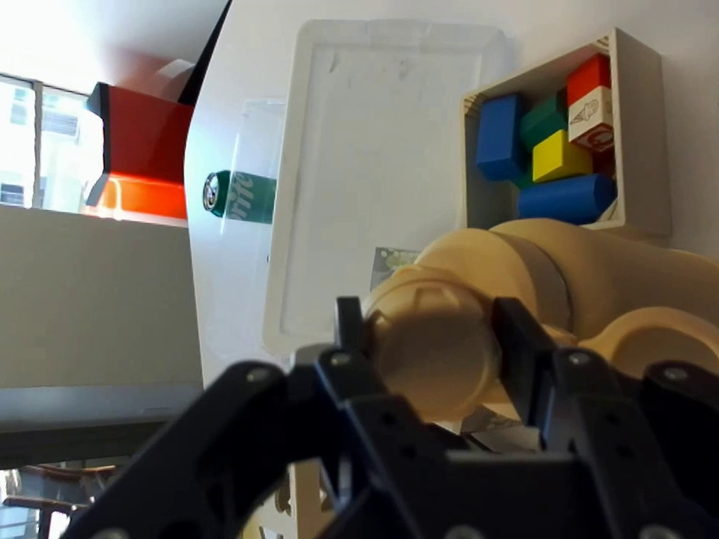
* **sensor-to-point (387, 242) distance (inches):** 21.6
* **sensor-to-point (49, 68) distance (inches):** 172.5
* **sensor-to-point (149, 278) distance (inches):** 105.7
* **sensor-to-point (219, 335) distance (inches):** 33.4
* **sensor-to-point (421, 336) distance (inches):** 6.4
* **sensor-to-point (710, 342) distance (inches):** 7.3
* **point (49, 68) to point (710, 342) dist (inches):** 206.5
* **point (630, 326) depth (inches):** 7.4
